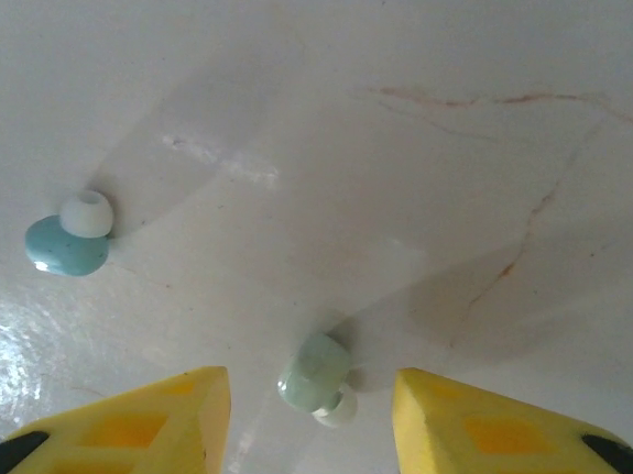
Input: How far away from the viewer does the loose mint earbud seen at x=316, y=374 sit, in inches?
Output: It's 4.2 inches away.
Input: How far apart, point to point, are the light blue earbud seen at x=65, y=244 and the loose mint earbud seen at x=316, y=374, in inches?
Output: Best guess: 2.8 inches.
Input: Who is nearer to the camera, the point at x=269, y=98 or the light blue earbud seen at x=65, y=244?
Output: The nearer one is the point at x=269, y=98.
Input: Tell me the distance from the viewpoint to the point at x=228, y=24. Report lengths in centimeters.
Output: About 8.1 centimeters from the camera.
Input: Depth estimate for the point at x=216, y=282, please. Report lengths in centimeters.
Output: The camera is 11.3 centimeters from the point at x=216, y=282.
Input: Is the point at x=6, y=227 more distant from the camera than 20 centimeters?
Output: No
